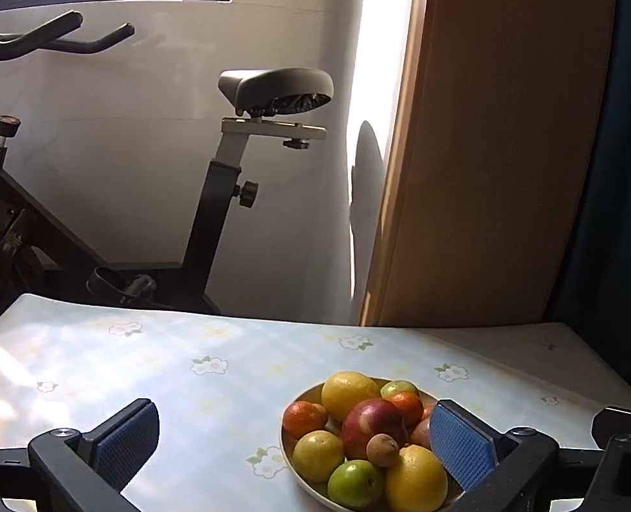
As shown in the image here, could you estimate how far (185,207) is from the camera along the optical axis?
1216 mm

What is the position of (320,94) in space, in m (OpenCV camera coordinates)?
(0.011, -0.293, 0.835)

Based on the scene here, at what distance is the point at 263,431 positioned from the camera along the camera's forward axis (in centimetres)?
45.9

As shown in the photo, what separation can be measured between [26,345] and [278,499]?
14.90 inches

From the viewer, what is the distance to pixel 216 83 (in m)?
1.109

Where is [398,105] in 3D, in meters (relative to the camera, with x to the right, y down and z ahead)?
(0.117, -0.213, 0.649)

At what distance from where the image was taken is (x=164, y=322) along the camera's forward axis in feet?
2.044

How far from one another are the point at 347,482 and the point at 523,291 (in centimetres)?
51.4

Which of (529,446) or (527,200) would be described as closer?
(529,446)

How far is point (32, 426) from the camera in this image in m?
0.402

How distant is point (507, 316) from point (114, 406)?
61.3 cm

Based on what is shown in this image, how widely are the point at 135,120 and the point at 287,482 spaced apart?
993 mm

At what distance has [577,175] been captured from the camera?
2.201ft

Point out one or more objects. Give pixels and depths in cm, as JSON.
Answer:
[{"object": "plate", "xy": [301, 484], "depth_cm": 37.7}]

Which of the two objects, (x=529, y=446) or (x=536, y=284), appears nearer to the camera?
(x=529, y=446)

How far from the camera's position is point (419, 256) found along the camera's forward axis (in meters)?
0.685

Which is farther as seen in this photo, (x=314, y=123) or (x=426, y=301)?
(x=314, y=123)

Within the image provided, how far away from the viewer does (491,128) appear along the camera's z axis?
62.0 cm
